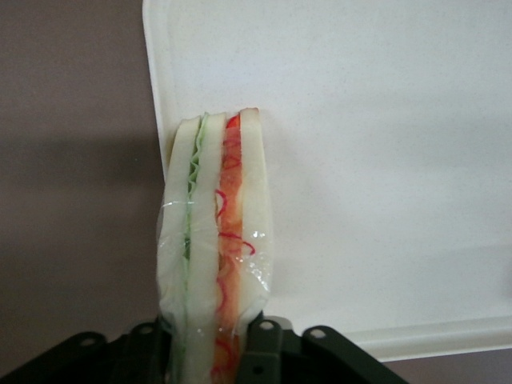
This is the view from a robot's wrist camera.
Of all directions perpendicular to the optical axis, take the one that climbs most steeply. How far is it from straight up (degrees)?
76°

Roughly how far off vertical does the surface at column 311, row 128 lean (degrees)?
89°

